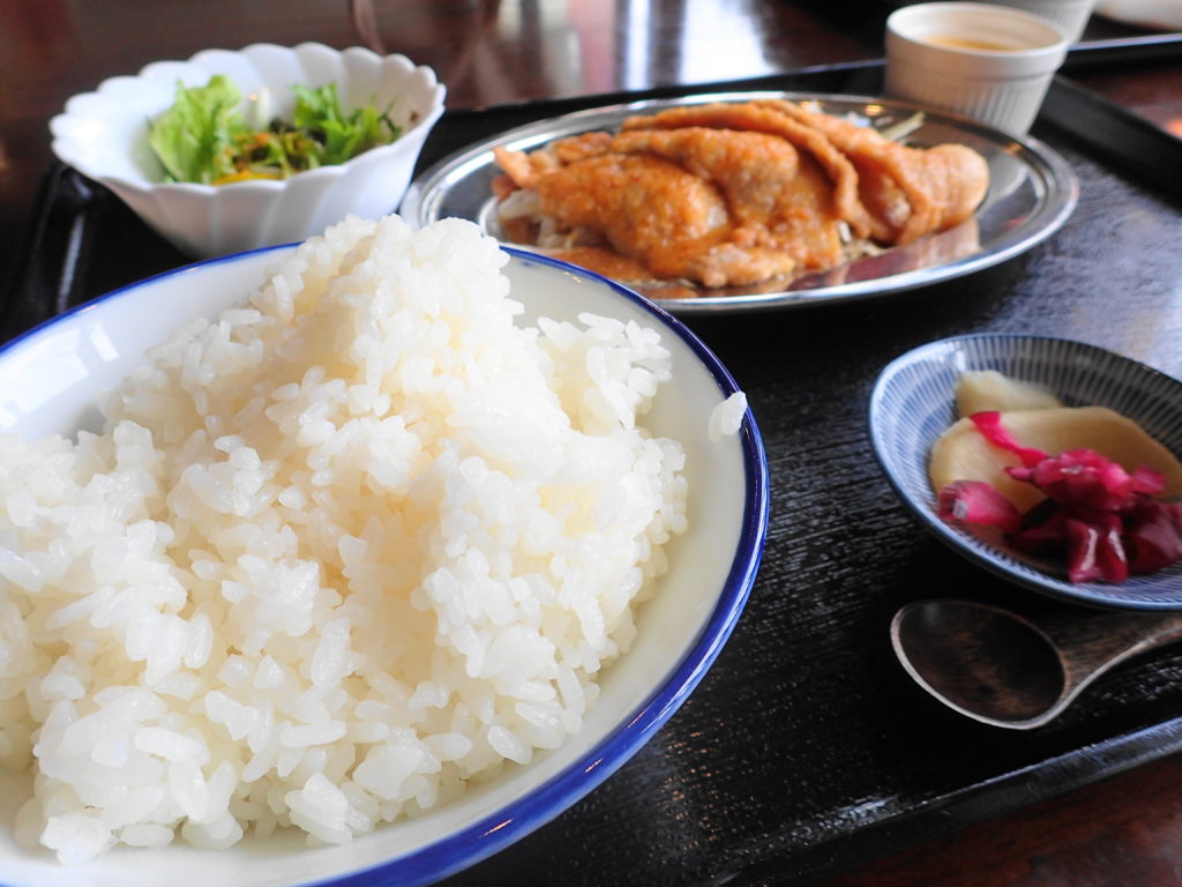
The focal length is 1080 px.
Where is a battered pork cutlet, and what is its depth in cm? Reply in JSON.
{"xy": [732, 193], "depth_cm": 36.7}
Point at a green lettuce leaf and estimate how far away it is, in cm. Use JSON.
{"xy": [199, 132], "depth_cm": 37.4}
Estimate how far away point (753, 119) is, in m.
0.378
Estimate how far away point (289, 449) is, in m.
0.220
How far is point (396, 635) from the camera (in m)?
0.210
